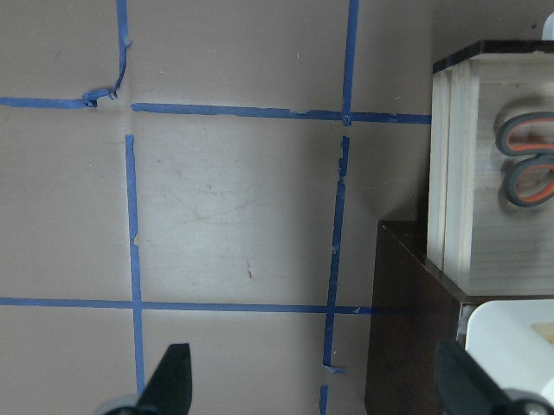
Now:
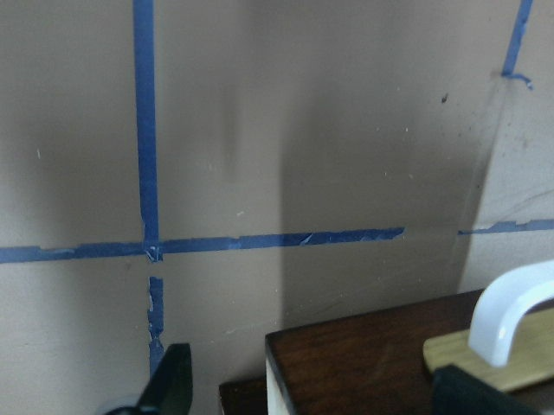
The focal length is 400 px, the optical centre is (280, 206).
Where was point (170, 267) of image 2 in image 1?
[355, 130]
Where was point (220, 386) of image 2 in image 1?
[379, 221]
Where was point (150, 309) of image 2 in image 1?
[340, 158]
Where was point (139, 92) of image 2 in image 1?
[350, 23]
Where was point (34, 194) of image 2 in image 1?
[292, 78]
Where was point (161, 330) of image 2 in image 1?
[345, 173]
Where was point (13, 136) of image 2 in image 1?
[288, 46]
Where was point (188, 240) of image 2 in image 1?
[366, 113]
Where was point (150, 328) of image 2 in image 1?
[339, 171]
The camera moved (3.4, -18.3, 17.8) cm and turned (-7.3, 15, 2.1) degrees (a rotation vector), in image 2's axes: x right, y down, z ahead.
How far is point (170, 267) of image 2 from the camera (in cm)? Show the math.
Match in image 1: (355, 130)
Lens distortion: small
With the camera's turn undone = (355, 130) rotated by (7.3, -15, -2.1) degrees = (246, 76)
Disparity in y = 76 - 267 = -191 px
Pixels from centre = 76 - 206 = -130 px
Depth = (focal length * move down - pixels from centre * move ahead) / disparity = (400 * (-18.3) - (-130) * 17.8) / (-191) = (-7320 - (-2314)) / (-191) = -5006 / (-191) = 26.2 cm
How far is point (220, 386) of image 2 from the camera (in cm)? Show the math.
Match in image 1: (379, 221)
Lens distortion: small
With the camera's turn undone = (379, 221) rotated by (7.3, -15, -2.1) degrees = (272, 168)
Disparity in y = 168 - 386 = -218 px
Pixels from centre = 168 - 206 = -38 px
Depth = (focal length * move down - pixels from centre * move ahead) / disparity = (400 * (-18.3) - (-38) * 17.8) / (-218) = (-7320 - (-676.4)) / (-218) = -6643.6 / (-218) = 30.5 cm
